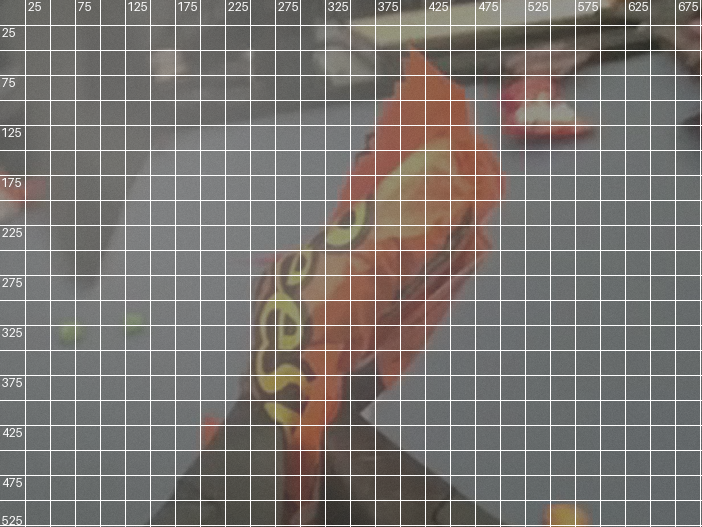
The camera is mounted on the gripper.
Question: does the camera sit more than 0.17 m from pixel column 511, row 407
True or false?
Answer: True

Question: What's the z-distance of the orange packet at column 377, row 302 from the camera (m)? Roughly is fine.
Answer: The distance from the camera to the orange packet at column 377, row 302 is 0.10 m.

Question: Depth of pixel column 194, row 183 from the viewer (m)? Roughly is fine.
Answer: Relative to the camera, pixel column 194, row 183 sits at a depth of 0.55 m.

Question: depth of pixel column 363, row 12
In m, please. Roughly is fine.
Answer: From where the picture was taken, pixel column 363, row 12 is about 2.47 m away.

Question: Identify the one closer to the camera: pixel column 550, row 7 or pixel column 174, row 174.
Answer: Of pixel column 174, row 174 and pixel column 550, row 7, the one nearer the lens is pixel column 174, row 174.

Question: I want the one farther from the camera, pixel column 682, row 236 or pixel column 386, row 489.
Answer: Comparing pixel column 682, row 236 with pixel column 386, row 489, the object at greater depth is pixel column 682, row 236.

